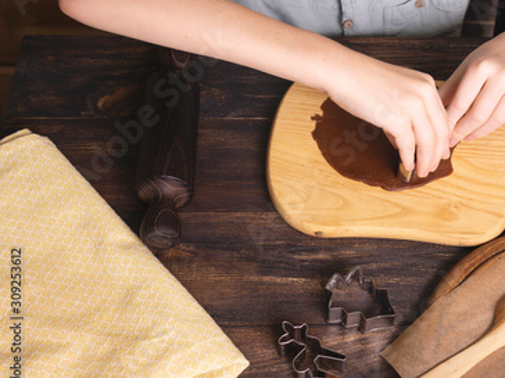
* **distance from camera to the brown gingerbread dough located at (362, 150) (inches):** 31.5
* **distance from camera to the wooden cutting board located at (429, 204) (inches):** 30.1
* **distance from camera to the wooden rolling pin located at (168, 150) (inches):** 29.3
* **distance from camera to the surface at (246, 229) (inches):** 29.5
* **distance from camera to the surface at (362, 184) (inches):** 30.6
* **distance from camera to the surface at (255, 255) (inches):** 28.9
